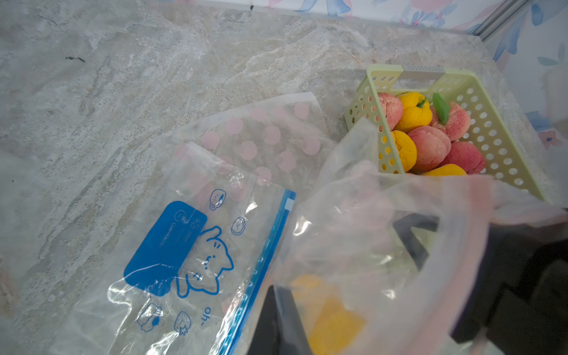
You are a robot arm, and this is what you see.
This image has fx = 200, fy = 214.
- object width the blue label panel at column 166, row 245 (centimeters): 4.7
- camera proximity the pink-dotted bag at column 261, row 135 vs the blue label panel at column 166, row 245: blue label panel
